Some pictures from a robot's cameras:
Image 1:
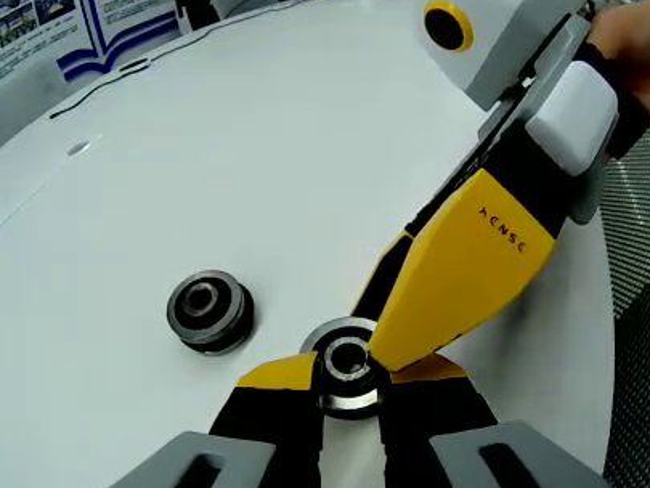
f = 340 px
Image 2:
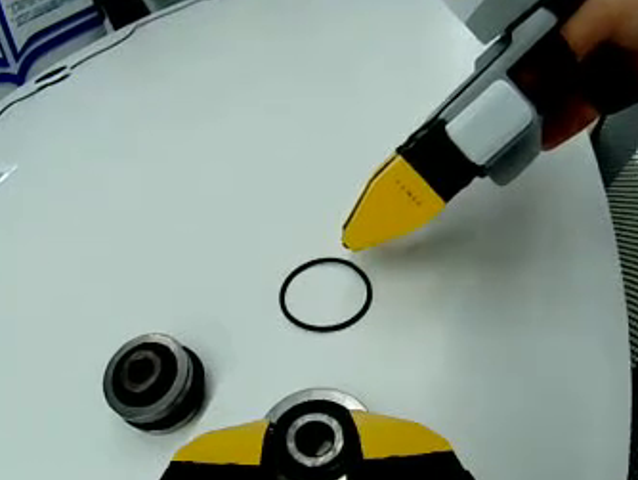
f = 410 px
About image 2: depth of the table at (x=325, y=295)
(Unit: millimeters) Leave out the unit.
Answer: 192
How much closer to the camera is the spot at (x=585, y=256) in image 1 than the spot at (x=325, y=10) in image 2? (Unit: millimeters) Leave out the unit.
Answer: 502
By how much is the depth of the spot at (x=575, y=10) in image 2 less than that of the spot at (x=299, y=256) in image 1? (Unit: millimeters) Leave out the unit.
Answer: 74
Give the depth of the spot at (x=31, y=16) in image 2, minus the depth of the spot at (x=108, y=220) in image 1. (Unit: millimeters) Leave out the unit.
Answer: 1326
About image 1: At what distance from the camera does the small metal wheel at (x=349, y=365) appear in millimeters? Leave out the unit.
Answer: 130
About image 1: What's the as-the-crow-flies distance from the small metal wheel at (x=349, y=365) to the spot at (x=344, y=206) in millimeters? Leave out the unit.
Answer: 116
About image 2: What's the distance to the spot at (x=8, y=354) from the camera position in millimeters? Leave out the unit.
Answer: 184
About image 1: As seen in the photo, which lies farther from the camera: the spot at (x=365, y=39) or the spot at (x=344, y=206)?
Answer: spot at (x=365, y=39)
